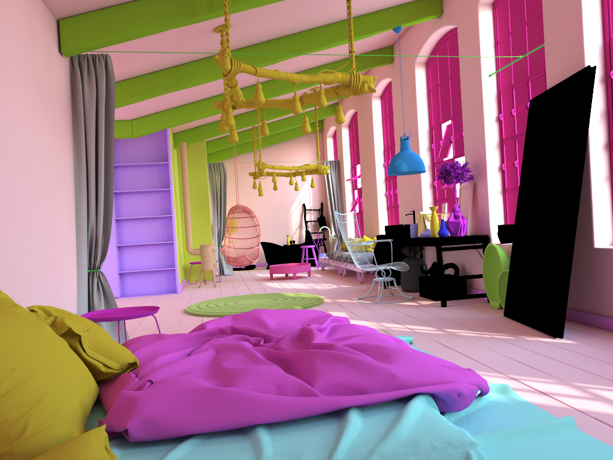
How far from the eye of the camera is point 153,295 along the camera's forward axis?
369 inches

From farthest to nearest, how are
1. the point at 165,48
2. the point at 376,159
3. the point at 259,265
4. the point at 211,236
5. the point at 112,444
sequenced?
the point at 259,265, the point at 211,236, the point at 376,159, the point at 165,48, the point at 112,444

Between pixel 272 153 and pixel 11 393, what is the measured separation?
13.7m

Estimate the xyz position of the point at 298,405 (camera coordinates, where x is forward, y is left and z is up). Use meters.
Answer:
(2.14, 0.03, -0.68)

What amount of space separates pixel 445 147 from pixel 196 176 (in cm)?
583

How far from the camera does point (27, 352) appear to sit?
78.8 inches

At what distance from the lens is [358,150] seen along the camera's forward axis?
41.5 feet

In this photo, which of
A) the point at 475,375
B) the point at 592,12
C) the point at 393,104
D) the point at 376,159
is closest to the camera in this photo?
the point at 475,375

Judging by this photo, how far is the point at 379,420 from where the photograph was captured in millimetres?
2170

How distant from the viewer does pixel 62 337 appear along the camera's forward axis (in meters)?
2.52

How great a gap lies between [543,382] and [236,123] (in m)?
8.72

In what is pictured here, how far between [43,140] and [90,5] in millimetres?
1330

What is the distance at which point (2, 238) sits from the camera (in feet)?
10.2

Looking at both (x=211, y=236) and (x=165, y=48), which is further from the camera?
(x=211, y=236)

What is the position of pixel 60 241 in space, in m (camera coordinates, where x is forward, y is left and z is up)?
(4.26, 1.97, -0.04)

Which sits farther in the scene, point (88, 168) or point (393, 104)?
point (393, 104)

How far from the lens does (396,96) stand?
30.4 ft

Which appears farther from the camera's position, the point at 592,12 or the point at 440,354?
the point at 592,12

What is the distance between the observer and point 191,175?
38.1ft

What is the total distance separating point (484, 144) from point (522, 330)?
8.51 ft

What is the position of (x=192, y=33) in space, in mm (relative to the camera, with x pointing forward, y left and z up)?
(5807, 1247, 2218)

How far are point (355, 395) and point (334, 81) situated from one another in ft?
11.6

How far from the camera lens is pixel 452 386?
244 centimetres
